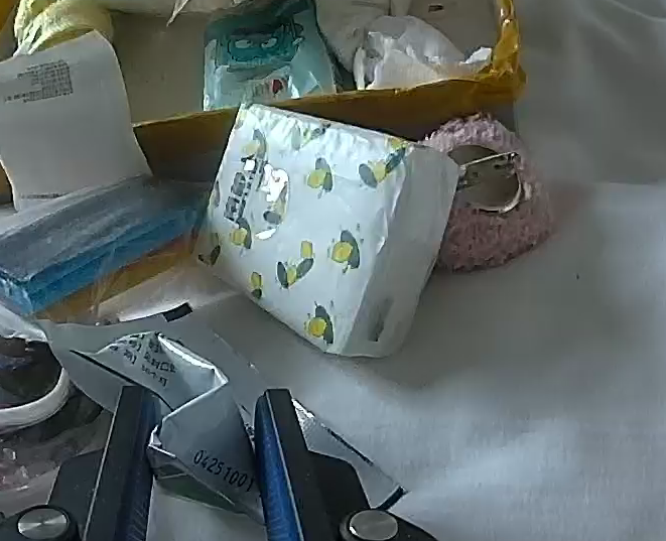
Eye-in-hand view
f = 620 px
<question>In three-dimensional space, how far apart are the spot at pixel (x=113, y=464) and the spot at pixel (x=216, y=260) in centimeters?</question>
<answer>about 11.1 centimeters</answer>
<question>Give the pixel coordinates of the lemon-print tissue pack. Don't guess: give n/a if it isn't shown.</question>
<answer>(x=328, y=234)</answer>
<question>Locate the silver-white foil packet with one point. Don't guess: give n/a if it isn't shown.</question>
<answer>(x=197, y=435)</answer>
